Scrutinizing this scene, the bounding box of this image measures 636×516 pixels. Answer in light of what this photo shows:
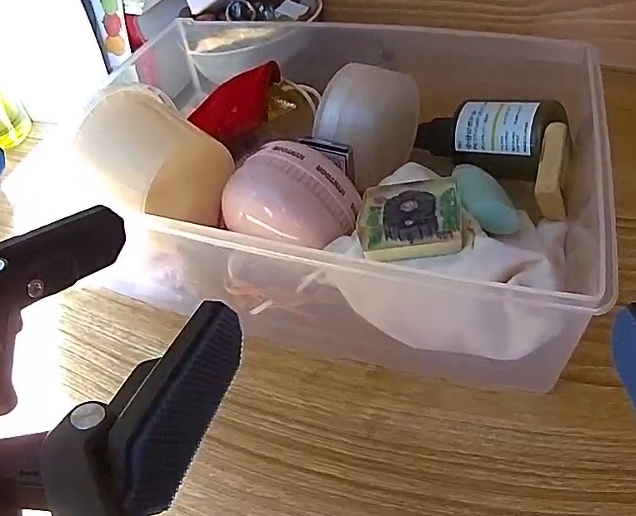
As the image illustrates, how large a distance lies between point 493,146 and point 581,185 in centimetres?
4.9

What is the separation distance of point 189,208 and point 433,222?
101 millimetres

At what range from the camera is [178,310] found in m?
0.25

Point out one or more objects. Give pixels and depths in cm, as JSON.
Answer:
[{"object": "bin", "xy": [516, 354], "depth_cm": 16.8}]

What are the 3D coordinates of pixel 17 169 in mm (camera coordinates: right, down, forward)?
(-256, -60, 374)

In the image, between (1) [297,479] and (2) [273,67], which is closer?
(1) [297,479]

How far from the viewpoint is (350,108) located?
0.763 feet

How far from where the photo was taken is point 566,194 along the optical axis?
0.21 metres

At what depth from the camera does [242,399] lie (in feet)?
0.71

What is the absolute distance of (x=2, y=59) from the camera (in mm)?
346

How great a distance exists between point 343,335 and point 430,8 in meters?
0.26

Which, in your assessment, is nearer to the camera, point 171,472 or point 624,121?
point 171,472

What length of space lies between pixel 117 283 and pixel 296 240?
0.12 metres

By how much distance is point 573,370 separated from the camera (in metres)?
0.19

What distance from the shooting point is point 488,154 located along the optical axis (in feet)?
0.76

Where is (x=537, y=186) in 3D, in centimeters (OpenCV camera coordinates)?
(9.2, -2.9, 20.0)

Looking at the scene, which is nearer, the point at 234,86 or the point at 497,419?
the point at 497,419

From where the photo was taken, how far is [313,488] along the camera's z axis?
0.19 metres
